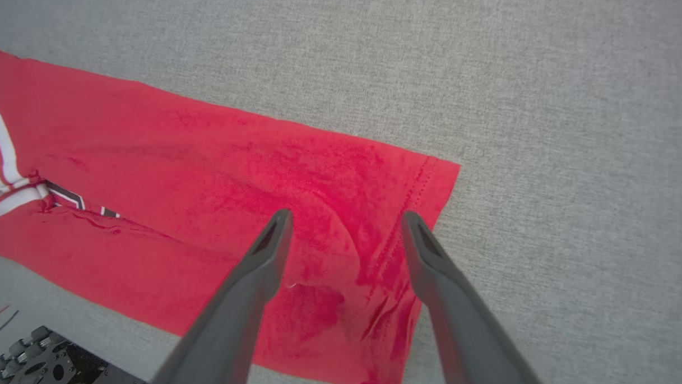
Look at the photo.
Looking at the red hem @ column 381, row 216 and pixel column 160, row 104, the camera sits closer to the red hem @ column 381, row 216.
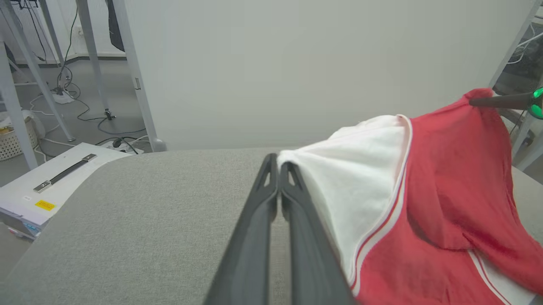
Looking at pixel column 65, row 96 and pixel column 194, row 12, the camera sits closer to pixel column 194, row 12.
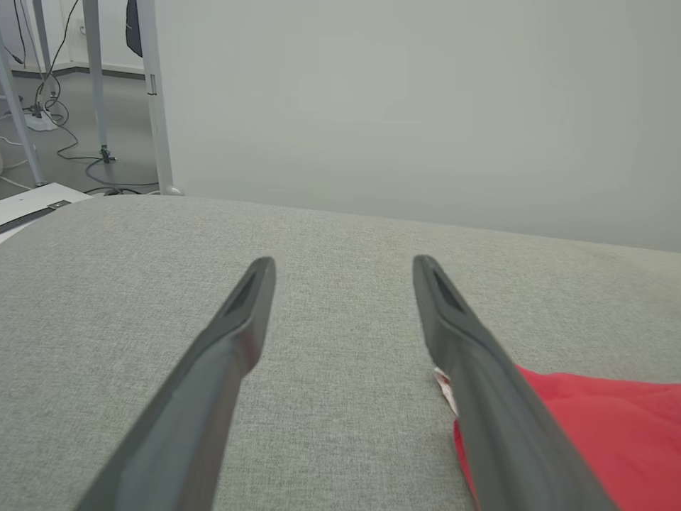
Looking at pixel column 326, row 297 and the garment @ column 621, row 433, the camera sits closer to the garment @ column 621, row 433.
